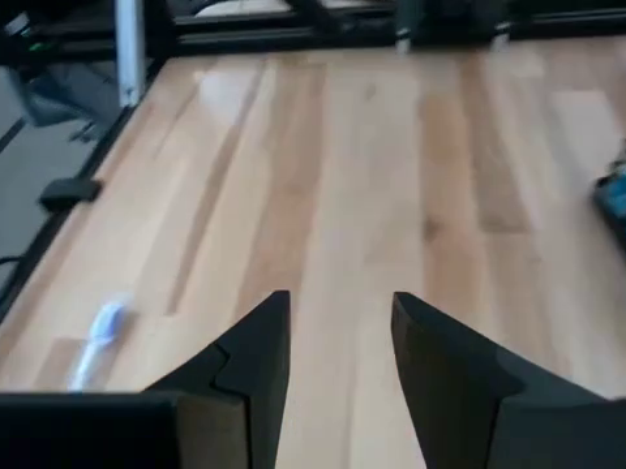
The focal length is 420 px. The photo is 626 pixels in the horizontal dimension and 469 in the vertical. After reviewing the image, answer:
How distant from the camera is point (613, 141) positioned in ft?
1.218

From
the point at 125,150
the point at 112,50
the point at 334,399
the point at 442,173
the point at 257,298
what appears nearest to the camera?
the point at 334,399

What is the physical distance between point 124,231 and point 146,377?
0.143 metres

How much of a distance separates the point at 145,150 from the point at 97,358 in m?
0.230

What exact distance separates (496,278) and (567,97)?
23.5 centimetres

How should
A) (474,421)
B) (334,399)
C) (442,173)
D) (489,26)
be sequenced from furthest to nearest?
(489,26) → (442,173) → (334,399) → (474,421)

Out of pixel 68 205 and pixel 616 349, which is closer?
pixel 616 349

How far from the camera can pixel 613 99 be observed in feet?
1.332

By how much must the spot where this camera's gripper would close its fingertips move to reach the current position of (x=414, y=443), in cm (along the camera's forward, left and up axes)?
(13.0, -5.0, -9.9)

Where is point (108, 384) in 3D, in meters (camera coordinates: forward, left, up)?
(0.279, 0.137, -0.101)

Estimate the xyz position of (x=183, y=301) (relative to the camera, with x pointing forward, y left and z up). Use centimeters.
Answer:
(31.5, 9.8, -5.0)

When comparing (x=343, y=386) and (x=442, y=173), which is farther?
(x=442, y=173)

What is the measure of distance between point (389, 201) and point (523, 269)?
11.4 cm

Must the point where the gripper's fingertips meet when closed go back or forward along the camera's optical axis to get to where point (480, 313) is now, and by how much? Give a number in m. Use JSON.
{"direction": "forward", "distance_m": 0.175}

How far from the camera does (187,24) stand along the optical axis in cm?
56.2

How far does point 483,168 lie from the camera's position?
0.369 metres

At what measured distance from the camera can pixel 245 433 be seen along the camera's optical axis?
6.0 centimetres

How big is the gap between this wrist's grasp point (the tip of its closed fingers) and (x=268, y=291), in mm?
209

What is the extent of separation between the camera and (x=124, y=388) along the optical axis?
0.904ft

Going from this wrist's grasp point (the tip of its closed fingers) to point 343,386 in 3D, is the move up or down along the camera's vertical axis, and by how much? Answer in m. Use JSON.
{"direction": "down", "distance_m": 0.076}

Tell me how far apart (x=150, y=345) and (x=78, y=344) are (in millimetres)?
56

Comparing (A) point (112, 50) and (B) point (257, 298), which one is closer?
(B) point (257, 298)

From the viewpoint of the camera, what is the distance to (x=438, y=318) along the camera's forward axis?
0.287ft

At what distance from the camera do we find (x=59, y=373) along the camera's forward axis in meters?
0.287

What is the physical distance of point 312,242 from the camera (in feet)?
1.106

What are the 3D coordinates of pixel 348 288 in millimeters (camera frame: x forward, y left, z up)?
(308, -26, -39)

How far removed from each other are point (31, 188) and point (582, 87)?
73.90 inches
